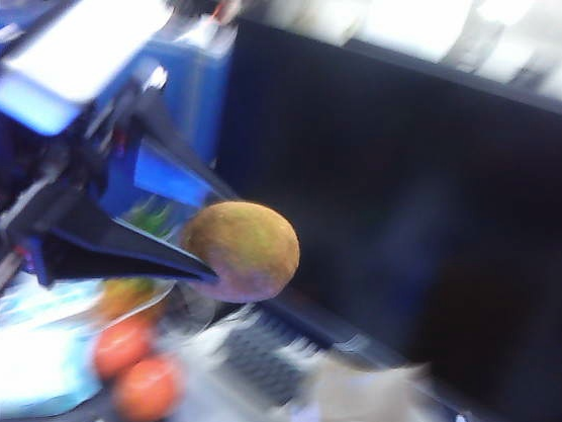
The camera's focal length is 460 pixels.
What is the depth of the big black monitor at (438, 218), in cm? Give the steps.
Real size: about 32.5 cm
Edge pixels: (398, 352), (478, 89)
Size in the image = sqrt((478 - 398)^2 + (352 - 89)^2) = 275 px
Depth = focal length * real size / size in the image = 460 * 32.5 / 275 = 54.4 cm
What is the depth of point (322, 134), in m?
0.573
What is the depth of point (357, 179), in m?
0.563
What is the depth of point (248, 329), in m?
0.797
